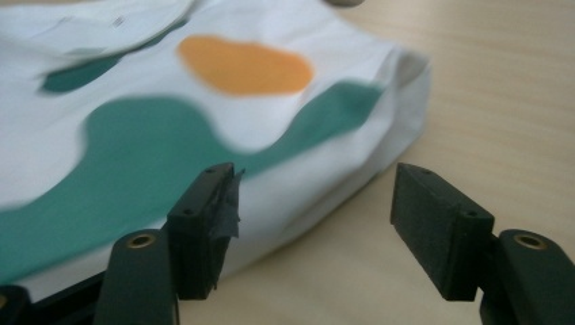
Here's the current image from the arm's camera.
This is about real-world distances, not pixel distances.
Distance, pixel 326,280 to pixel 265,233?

Estimated: 1.8 in.

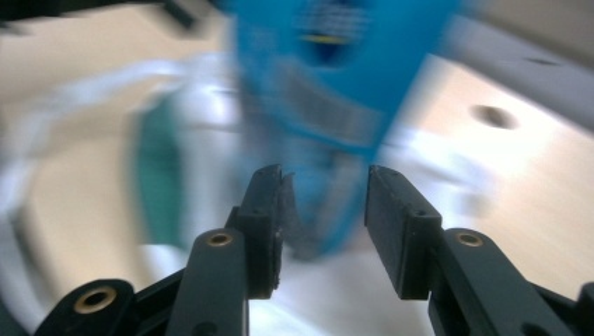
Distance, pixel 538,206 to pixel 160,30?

Estimated: 21.8 in.

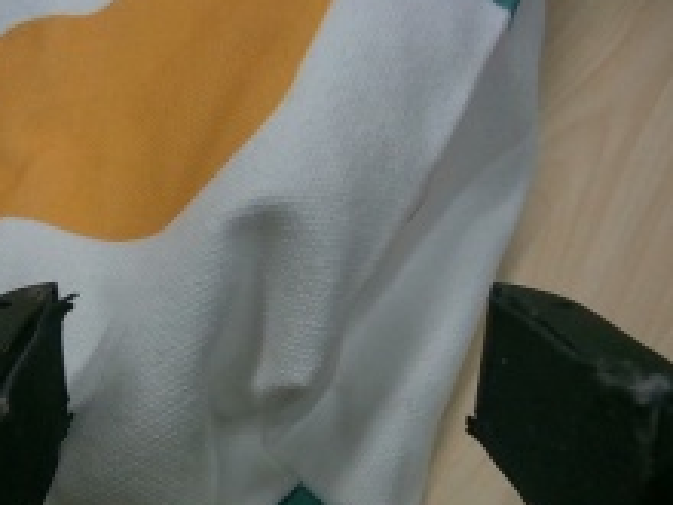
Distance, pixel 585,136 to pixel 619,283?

Estimated: 2.4 in.

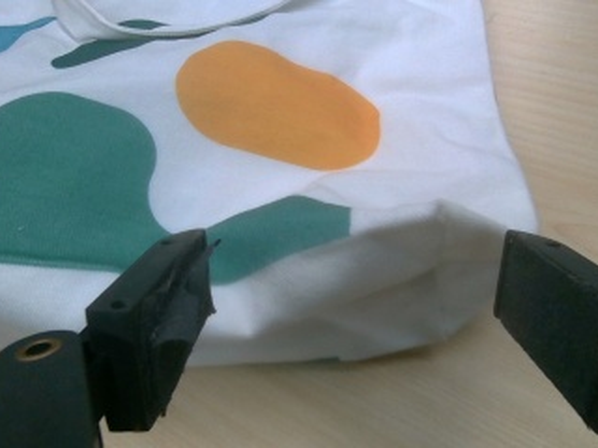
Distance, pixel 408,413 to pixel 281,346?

Estimated: 2.2 in.

